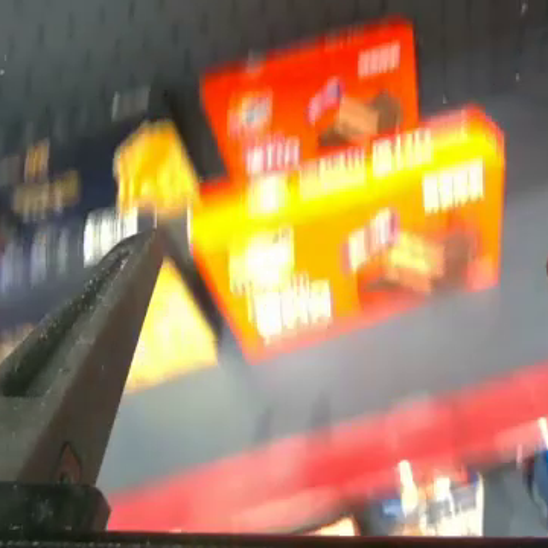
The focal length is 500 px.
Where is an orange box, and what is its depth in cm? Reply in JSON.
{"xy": [356, 233], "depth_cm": 28.0}
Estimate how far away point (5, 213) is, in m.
0.428
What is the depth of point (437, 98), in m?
0.483
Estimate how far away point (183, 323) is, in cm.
30.6
